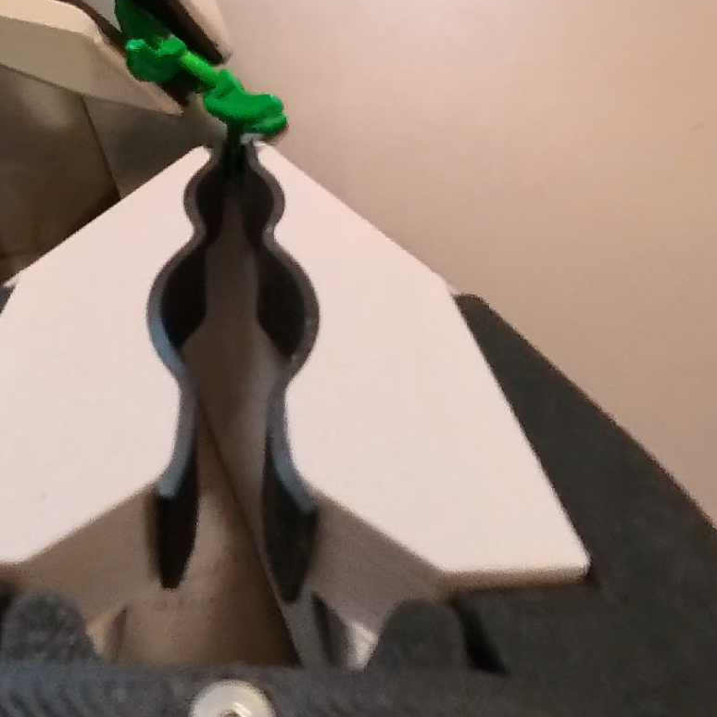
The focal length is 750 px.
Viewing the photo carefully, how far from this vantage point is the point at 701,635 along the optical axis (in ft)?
0.23

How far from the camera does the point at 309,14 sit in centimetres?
15.4

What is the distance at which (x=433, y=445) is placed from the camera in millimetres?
80

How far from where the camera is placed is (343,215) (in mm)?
108

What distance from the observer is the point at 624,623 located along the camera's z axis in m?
0.07

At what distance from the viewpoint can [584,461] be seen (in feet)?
0.27
